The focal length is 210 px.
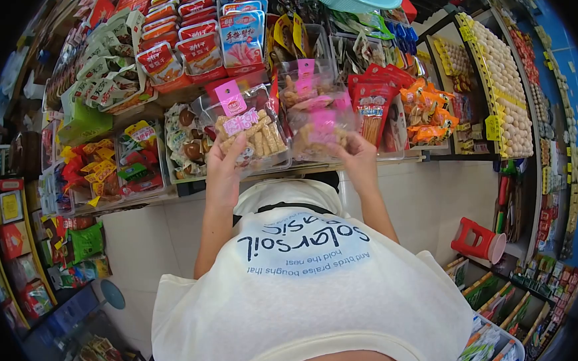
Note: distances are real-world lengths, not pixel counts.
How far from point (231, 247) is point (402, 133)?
1.620 feet

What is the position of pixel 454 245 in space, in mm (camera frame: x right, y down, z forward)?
(1870, 716, 1669)

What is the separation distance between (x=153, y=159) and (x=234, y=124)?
1.019ft

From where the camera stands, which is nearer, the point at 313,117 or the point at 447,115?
the point at 313,117

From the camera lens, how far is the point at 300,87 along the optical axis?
39.6 centimetres

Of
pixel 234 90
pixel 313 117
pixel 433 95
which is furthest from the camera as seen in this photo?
pixel 433 95

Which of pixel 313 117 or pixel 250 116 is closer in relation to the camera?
pixel 250 116

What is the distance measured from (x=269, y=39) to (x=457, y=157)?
139.3 cm

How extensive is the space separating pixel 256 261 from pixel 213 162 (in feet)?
0.55

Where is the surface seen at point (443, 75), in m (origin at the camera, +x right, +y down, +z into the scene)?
(1.087, -0.771, 1.009)

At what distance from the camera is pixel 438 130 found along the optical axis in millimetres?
411

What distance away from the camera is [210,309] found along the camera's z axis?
0.608ft

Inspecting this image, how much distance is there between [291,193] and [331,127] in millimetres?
173

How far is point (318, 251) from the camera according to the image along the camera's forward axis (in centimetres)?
24.1

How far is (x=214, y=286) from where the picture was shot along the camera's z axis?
21.5 cm

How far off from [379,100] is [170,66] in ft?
1.53

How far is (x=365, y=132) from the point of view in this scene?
19.78 inches

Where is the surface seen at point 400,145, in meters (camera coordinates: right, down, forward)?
(0.311, -0.101, 0.512)

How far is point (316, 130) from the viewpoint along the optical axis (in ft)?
1.19

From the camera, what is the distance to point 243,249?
25.1 centimetres

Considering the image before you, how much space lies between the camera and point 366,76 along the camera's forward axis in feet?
1.33

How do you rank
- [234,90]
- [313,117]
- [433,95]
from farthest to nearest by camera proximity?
[433,95]
[313,117]
[234,90]
